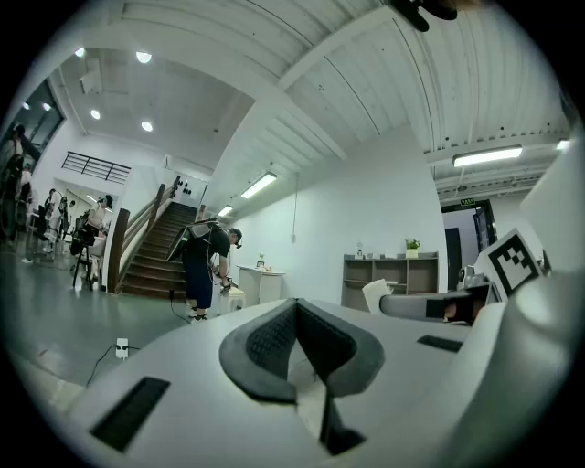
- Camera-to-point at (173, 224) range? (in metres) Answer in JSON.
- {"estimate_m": 3.32}
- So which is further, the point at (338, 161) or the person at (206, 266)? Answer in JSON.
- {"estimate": "point at (338, 161)"}
